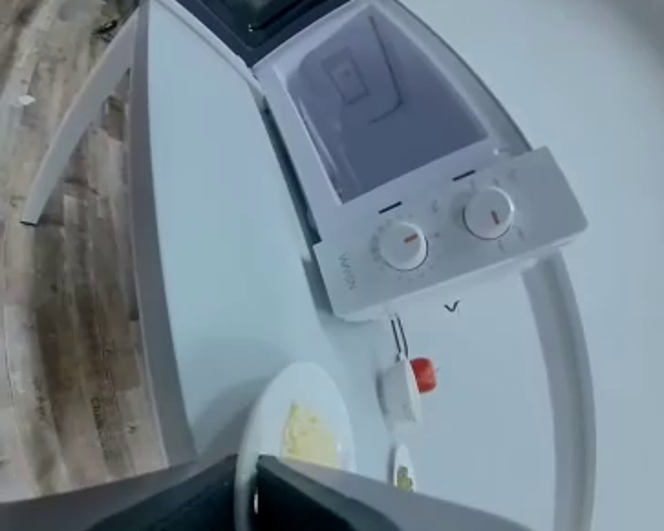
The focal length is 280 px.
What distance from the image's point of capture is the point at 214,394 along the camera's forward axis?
0.390ft

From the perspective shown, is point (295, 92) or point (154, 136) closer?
point (154, 136)

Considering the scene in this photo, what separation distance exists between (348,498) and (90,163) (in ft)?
4.464

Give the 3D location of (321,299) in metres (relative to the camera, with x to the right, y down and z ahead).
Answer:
(-0.012, 0.038, 0.314)

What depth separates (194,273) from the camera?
14.3 cm

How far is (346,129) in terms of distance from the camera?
0.632 metres

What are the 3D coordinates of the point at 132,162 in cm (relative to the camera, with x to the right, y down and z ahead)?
(-12.5, -7.5, 15.2)

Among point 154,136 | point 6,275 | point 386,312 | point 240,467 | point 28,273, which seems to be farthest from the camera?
point 28,273

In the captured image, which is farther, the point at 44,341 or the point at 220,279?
the point at 44,341

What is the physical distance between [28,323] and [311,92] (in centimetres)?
91.0

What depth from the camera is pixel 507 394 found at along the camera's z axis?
1.026 metres

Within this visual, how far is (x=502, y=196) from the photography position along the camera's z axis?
0.225 metres

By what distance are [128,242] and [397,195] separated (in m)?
1.037

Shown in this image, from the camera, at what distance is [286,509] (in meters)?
0.069

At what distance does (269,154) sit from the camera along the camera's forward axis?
1.179 feet

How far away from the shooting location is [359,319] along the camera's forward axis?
0.994 feet

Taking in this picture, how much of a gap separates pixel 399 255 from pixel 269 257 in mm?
112

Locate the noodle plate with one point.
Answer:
(297, 429)
